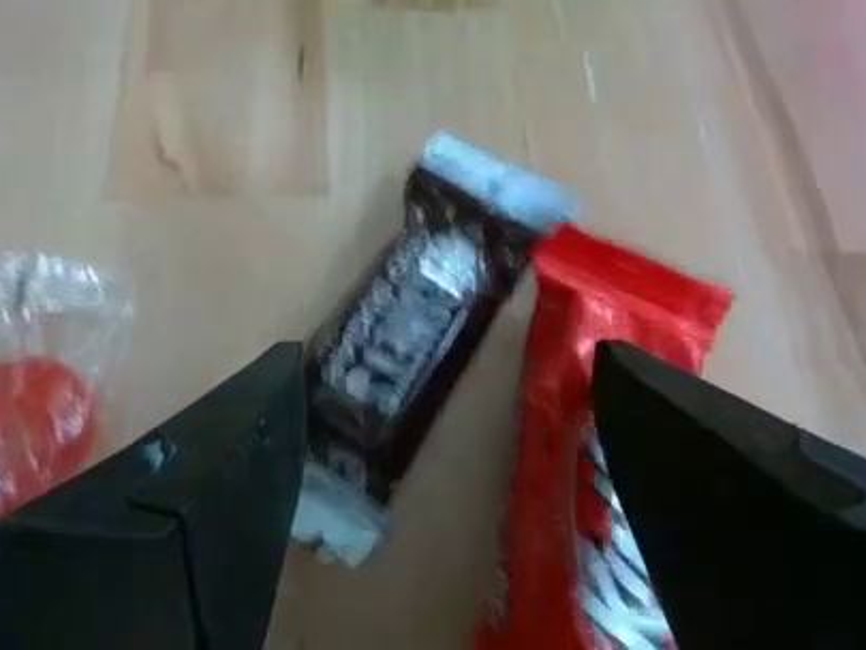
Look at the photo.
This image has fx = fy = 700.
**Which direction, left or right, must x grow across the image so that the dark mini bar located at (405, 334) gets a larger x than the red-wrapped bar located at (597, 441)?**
left

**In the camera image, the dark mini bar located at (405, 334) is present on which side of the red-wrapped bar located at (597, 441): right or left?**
left

